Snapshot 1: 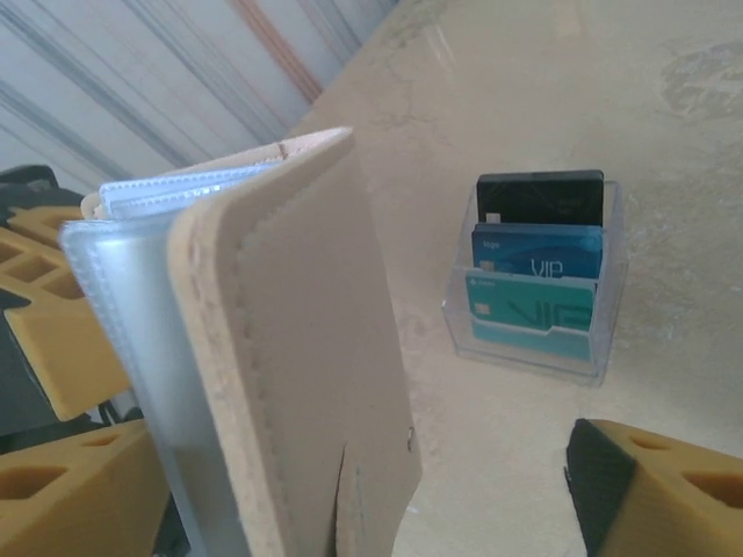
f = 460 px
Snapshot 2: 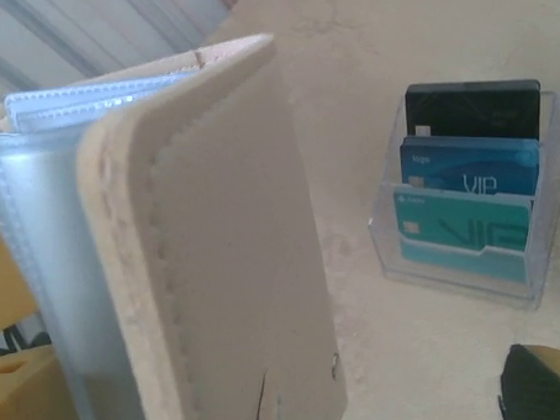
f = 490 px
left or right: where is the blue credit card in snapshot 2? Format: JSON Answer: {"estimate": "right"}
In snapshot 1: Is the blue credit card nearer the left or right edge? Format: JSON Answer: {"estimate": "right"}
